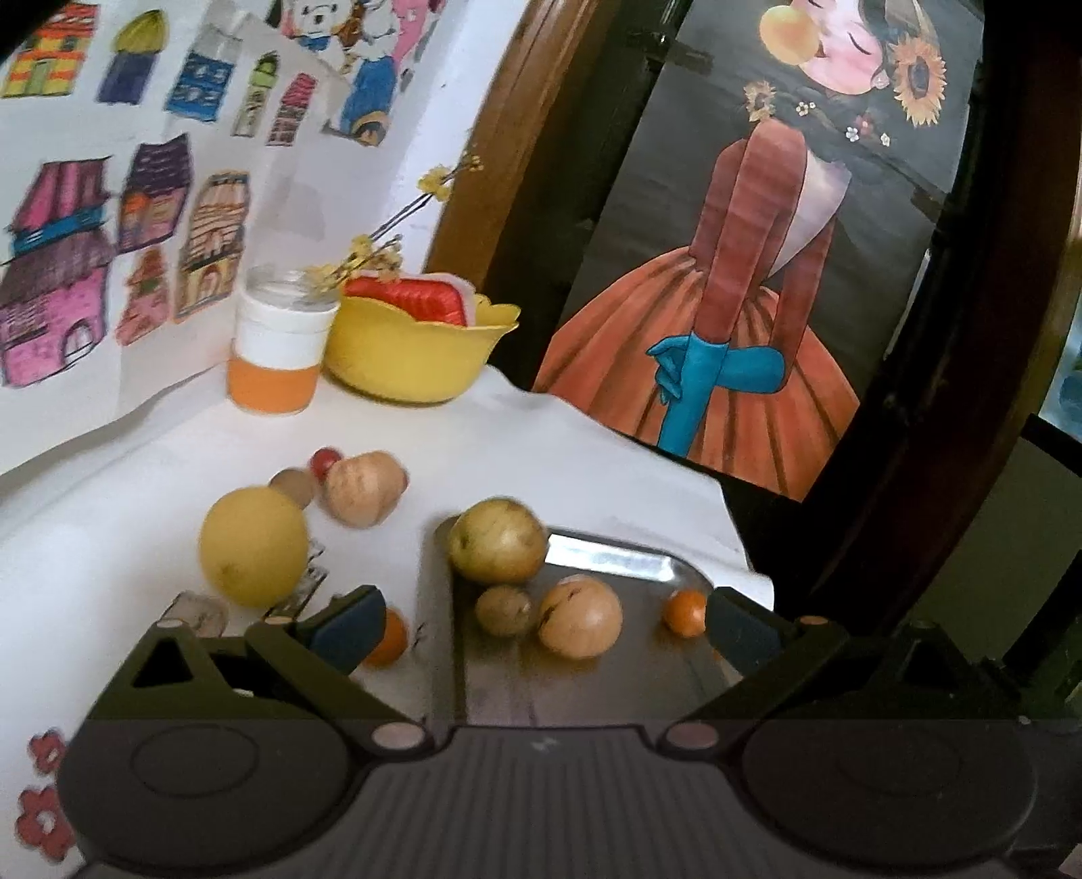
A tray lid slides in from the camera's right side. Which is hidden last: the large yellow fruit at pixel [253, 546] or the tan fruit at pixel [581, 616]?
the large yellow fruit
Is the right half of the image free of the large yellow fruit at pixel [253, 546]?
yes
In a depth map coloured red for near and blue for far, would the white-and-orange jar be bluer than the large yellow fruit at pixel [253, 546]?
yes
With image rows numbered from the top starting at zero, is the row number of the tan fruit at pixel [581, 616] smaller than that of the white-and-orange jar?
no
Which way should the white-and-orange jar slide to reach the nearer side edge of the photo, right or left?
left
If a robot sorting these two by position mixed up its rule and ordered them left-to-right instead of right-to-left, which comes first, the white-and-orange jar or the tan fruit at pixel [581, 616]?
the white-and-orange jar
